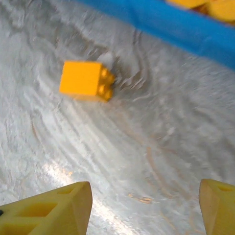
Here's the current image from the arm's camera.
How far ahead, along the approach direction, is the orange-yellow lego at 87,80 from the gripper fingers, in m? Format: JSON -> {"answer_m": 0.105}
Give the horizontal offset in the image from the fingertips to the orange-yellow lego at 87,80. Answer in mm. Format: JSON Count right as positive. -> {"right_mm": -52}
